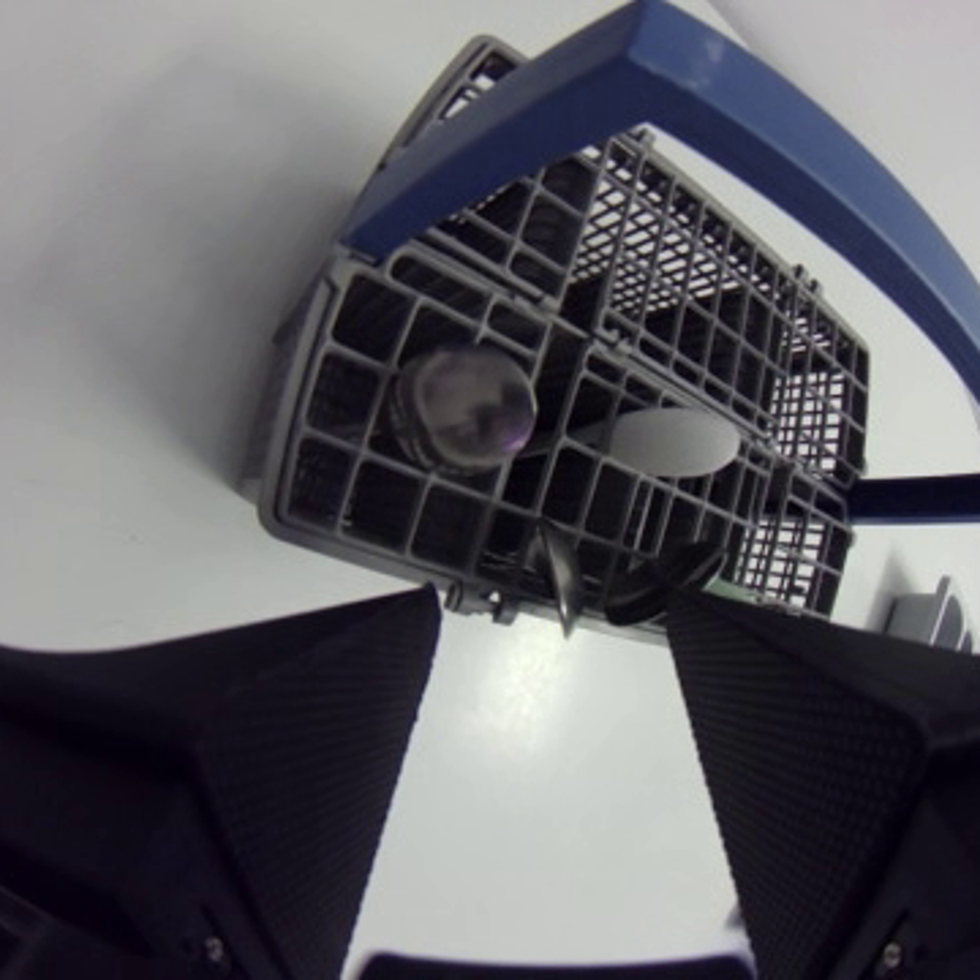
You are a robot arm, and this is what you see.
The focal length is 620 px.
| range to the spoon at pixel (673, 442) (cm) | 15.3 |
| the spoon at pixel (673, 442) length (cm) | 4.3 |
